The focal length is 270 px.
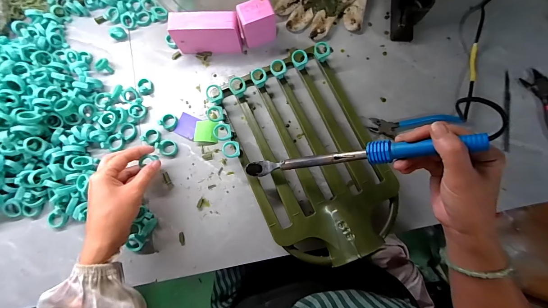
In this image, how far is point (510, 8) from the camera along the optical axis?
52.0 centimetres

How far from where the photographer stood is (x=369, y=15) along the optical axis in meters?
0.496

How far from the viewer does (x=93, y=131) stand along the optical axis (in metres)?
0.446

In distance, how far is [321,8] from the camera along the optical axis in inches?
19.22

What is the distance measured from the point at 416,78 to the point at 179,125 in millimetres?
417

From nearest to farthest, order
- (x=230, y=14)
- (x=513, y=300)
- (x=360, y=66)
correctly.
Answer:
(x=513, y=300), (x=230, y=14), (x=360, y=66)

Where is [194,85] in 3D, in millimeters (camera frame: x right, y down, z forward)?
(-139, -121, 473)

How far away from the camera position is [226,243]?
16.60 inches

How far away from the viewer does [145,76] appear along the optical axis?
0.477 metres

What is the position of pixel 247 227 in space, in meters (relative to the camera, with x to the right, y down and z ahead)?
(-0.042, 0.116, 0.423)

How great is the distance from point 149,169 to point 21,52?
313 mm

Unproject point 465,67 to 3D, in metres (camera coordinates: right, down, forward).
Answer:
(0.336, -0.152, 0.471)

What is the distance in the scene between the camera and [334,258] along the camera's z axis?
372 millimetres

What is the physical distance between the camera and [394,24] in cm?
46.5

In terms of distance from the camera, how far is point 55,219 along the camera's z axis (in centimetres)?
43.2

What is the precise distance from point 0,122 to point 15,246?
0.196 metres

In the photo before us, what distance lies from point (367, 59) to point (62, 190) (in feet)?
1.794

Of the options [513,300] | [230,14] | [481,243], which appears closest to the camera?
[481,243]

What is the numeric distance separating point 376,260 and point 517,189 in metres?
0.262

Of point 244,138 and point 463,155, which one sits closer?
point 463,155

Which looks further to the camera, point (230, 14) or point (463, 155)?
point (230, 14)

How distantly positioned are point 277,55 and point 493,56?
38.6 cm

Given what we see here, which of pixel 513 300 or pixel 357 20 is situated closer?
pixel 513 300
